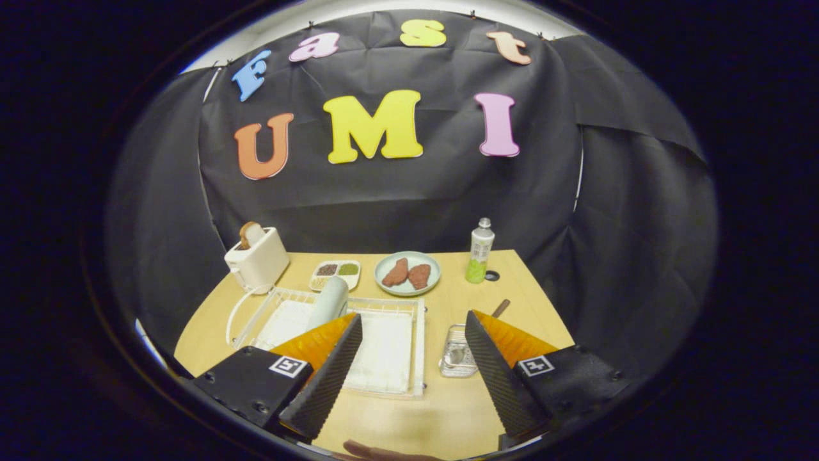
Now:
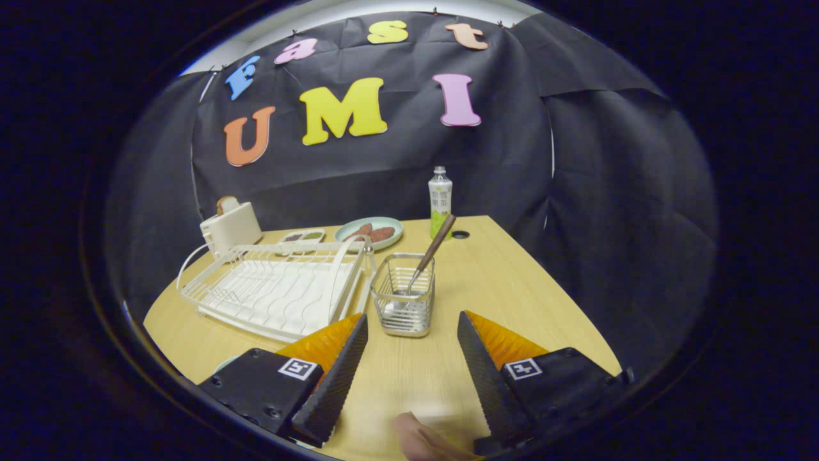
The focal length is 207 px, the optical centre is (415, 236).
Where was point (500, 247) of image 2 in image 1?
[528, 293]
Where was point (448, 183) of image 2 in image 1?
[491, 237]
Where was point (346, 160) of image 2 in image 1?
[377, 184]
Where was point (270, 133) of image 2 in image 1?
[290, 145]
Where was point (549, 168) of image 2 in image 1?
[572, 200]
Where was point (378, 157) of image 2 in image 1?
[412, 184]
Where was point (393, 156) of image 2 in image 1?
[428, 184]
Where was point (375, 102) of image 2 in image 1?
[411, 121]
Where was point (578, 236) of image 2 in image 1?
[588, 268]
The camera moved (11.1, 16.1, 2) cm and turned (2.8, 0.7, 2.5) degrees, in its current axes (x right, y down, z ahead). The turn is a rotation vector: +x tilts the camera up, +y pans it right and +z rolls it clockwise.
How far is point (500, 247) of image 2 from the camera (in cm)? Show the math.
Match in image 1: (528, 293)
Lens distortion: too large to triangulate
Depth ≈ 46.6 cm
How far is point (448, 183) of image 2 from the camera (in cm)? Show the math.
Match in image 1: (491, 237)
Lens distortion: too large to triangulate
Depth ≈ 47.7 cm
